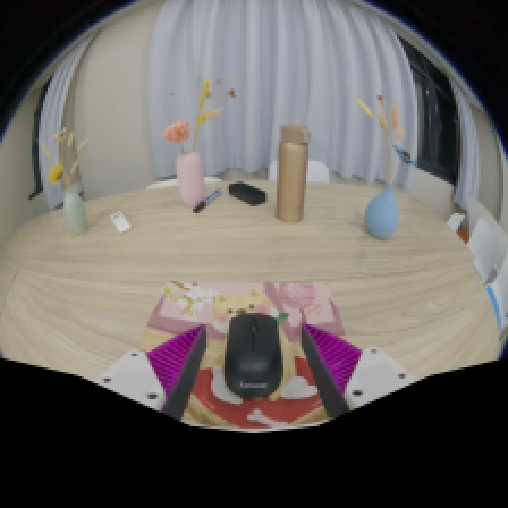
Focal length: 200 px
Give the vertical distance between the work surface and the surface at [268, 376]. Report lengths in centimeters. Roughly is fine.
3 cm.
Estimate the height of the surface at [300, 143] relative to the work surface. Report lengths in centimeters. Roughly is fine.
18 cm.
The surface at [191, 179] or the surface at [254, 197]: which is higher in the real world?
The surface at [191, 179].
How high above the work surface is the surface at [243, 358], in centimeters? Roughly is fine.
4 cm.
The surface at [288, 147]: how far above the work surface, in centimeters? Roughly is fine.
17 cm.
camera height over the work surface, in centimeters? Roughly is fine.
22 cm.
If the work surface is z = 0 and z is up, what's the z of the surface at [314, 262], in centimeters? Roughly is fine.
0 cm.
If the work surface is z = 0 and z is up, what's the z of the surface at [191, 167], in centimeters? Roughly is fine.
11 cm.
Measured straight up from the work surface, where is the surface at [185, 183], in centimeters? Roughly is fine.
7 cm.
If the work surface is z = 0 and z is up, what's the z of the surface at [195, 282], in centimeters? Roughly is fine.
0 cm.
